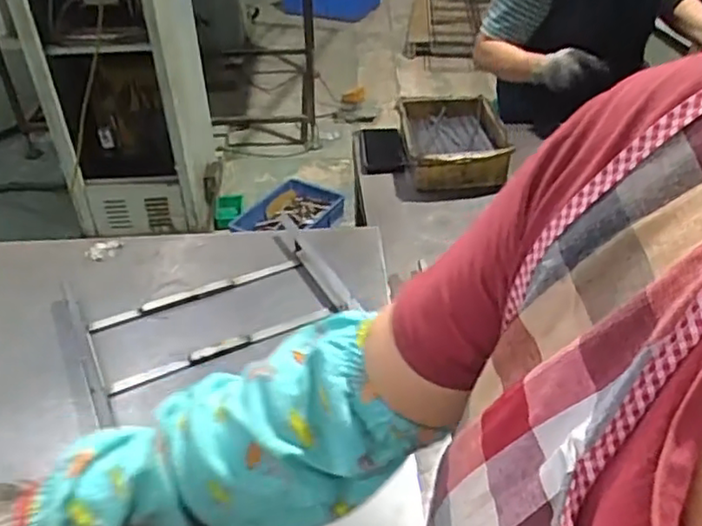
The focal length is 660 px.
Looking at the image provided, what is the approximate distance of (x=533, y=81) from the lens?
4.466 feet

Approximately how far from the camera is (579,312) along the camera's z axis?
257 millimetres

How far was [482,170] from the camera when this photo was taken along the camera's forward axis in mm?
1153

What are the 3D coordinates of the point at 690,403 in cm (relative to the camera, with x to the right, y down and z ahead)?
(10.2, 4.2, 19.9)

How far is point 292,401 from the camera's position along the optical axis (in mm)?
390

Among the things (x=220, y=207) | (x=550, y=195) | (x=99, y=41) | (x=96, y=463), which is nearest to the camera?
(x=550, y=195)

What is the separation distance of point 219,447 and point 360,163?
89.7 centimetres

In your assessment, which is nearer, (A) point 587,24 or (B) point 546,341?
(B) point 546,341

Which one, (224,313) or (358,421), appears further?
(224,313)

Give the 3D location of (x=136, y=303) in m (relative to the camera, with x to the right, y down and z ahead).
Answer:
(-0.239, 0.045, 0.739)

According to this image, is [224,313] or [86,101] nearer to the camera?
[224,313]

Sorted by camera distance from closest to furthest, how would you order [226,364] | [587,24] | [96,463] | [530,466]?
[530,466] < [96,463] < [226,364] < [587,24]

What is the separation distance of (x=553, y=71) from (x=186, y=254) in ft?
2.897

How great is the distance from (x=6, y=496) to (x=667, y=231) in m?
0.435

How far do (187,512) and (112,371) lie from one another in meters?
0.287

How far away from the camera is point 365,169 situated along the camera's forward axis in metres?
1.228

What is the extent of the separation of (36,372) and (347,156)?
204.3cm

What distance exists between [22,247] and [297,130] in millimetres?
1955

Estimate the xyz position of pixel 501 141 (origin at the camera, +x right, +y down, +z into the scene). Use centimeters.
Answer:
(27.0, -21.9, 118.7)

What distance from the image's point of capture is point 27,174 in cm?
253.1

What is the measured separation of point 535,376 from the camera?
0.255 meters

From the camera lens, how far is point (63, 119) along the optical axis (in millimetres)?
2011

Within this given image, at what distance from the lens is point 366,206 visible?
112.6 centimetres
